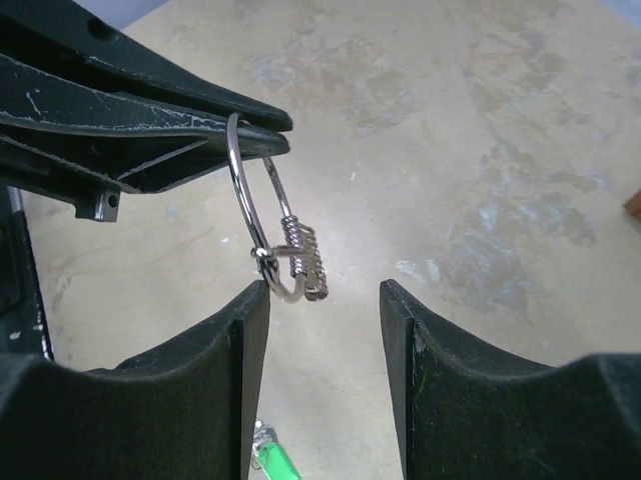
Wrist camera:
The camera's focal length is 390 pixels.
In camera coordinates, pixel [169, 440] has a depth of 0.061 m.
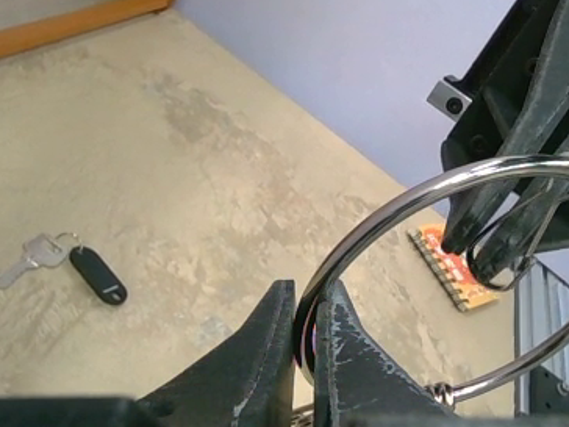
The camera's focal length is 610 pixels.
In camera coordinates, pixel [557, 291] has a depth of 0.747 m.
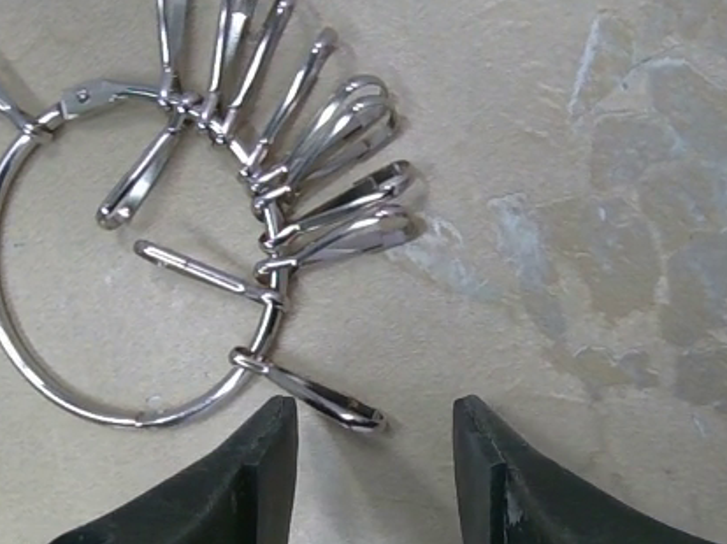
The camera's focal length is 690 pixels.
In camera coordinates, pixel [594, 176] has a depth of 0.148 m.
